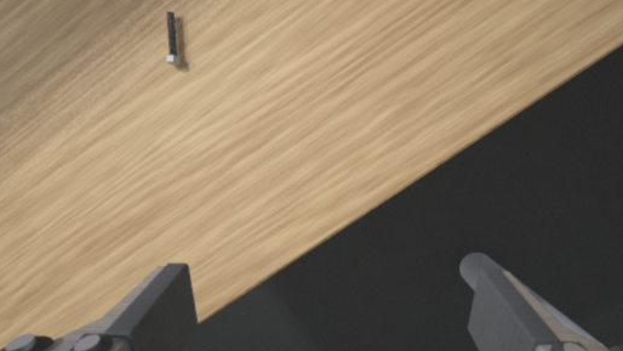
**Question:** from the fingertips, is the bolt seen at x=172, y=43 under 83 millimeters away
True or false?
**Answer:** false

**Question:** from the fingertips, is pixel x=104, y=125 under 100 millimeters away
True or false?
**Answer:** false

